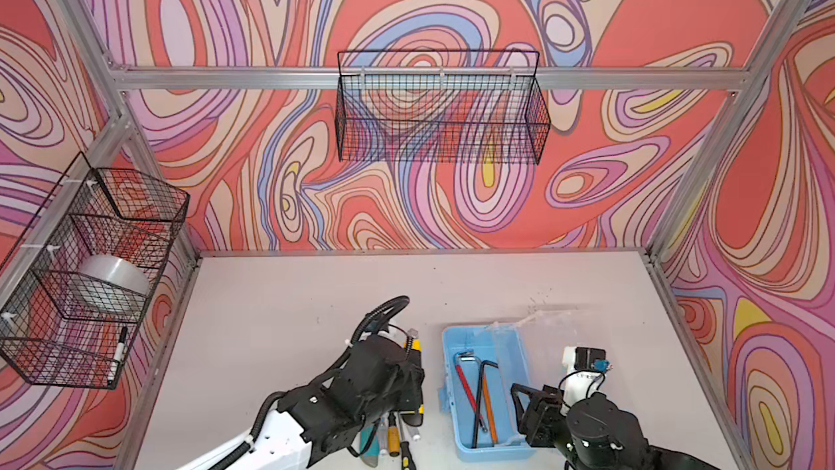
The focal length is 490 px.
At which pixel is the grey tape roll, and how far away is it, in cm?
(114, 286), 70.9 cm
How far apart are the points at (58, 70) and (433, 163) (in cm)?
70.7
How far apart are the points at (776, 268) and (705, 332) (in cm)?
24.2
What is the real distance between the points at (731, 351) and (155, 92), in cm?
126.7
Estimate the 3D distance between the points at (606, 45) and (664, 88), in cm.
16.5
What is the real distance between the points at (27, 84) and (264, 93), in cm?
38.3
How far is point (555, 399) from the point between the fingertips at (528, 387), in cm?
9.2
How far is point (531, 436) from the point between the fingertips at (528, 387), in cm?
10.9
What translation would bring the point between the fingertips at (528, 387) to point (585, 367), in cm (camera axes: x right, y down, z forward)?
4.2, -4.6, -11.8
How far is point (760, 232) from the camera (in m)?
0.914
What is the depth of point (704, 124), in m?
1.023
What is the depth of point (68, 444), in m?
0.815
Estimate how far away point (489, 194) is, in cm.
116.0
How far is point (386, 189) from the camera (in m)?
1.153
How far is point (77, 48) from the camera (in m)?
0.851
